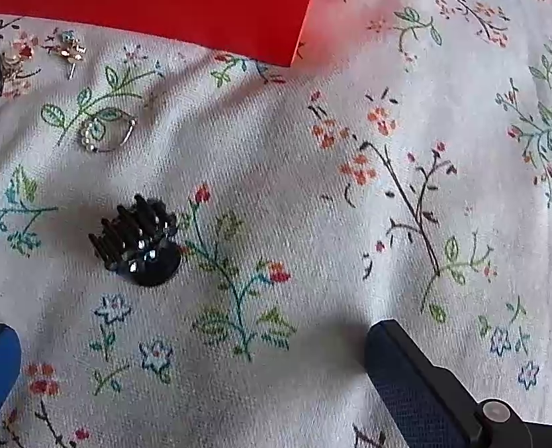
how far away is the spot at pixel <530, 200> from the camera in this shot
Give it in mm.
141 mm
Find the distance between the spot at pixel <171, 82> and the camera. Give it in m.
0.133 m
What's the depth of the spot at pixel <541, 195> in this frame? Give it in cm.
14.3 cm
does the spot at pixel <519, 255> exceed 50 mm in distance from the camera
Yes
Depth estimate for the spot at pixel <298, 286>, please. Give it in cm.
11.6 cm
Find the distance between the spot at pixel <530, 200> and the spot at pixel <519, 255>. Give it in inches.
1.0 in
